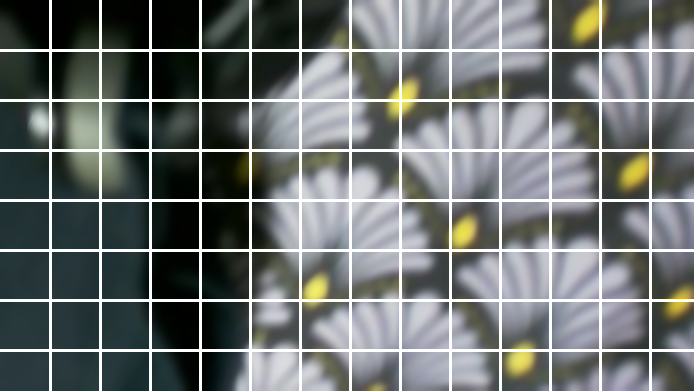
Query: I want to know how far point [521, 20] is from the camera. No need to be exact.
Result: Roughly 117 millimetres.
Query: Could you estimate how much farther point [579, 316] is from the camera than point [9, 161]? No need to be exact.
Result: Roughly 30 millimetres.
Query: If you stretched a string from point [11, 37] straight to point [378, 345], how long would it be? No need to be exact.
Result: Roughly 89 millimetres.
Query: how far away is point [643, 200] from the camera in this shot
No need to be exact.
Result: Roughly 135 millimetres.
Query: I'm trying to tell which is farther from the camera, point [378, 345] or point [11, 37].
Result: Point [378, 345].
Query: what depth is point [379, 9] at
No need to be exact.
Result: Roughly 112 millimetres.
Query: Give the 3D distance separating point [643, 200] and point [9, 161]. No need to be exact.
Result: Roughly 104 millimetres.
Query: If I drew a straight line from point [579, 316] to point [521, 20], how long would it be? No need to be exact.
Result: Roughly 55 millimetres.
